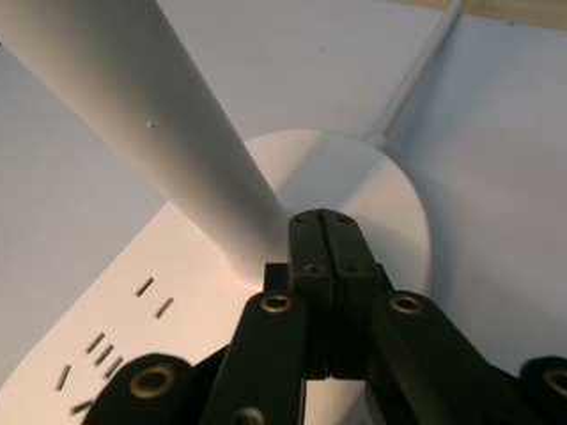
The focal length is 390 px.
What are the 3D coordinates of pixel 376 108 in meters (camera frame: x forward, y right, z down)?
(0.177, 0.043, -0.047)

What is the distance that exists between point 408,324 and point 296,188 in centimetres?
7.6

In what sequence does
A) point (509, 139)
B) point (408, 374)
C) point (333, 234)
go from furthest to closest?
1. point (509, 139)
2. point (333, 234)
3. point (408, 374)

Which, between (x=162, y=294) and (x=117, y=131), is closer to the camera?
(x=117, y=131)

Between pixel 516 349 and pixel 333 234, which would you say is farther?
pixel 516 349

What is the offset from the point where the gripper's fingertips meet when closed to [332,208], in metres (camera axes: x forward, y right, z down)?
(0.013, 0.008, -0.010)

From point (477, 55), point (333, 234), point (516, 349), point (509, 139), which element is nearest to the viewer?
point (333, 234)

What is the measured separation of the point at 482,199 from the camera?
0.463 ft

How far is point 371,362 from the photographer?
0.07 metres

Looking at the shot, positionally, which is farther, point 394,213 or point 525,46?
point 525,46

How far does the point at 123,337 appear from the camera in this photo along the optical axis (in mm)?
125

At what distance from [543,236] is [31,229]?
0.810 ft

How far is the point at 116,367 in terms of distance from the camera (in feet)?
0.40

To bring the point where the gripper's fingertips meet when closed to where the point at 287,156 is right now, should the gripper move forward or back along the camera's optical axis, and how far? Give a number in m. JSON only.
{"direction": "forward", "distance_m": 0.028}

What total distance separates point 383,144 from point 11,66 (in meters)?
0.34

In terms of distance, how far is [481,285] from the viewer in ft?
0.42

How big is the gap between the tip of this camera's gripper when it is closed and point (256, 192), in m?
0.03

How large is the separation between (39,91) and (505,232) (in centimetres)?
32.4

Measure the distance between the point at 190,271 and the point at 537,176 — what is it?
12.8cm

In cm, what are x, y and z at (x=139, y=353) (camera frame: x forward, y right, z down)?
(12.0, -4.6, 4.5)

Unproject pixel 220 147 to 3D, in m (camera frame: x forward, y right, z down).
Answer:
(0.079, -0.013, -0.013)

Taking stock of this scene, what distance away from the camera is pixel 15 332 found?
183mm

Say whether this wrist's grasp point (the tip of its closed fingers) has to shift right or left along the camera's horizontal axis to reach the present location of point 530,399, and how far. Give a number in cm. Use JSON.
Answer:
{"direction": "right", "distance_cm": 2.6}

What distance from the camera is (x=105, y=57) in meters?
0.06

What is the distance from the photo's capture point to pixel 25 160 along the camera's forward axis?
0.828 ft

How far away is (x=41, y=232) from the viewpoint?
21.2cm

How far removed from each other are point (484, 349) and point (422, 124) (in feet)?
0.30
